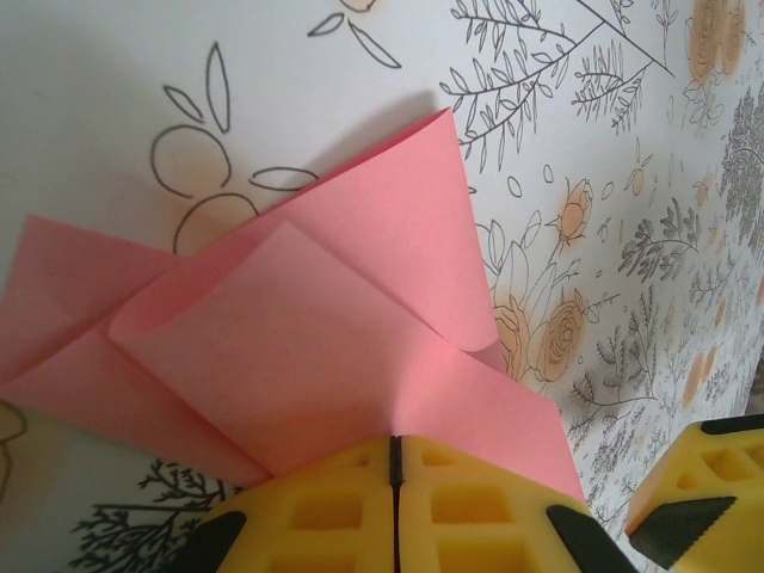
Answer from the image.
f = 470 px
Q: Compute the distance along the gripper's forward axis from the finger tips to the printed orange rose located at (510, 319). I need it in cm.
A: Around 3.5 cm
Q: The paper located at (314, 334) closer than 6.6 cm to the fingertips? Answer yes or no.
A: Yes
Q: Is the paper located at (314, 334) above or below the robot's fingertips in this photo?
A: Above
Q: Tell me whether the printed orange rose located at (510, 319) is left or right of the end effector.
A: Right
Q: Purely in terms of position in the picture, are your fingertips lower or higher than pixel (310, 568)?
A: Higher
